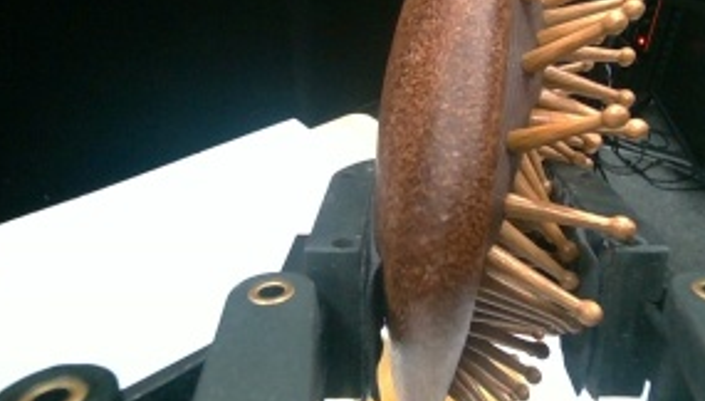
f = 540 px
Input: Tell me how far into the scene the brush at (448, 142) sits, measured from the camera. Give it in mm.
Output: 65
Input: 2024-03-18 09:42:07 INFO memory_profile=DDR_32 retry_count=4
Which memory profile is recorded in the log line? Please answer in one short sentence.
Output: The recorded memory profile is DDR_32.
Input: Are the camera and the surface at (80, 157) separated by more than 480 millimetres? Return a boolean.
Output: true
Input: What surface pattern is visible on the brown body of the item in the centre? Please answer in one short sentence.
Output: The brown body has a fine, speckled pattern.
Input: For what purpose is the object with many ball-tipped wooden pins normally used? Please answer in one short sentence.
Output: It is normally used for brushing and detangling hair.
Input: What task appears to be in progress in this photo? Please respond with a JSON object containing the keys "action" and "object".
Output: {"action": "holding between gripper fingers", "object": "hairbrush"}
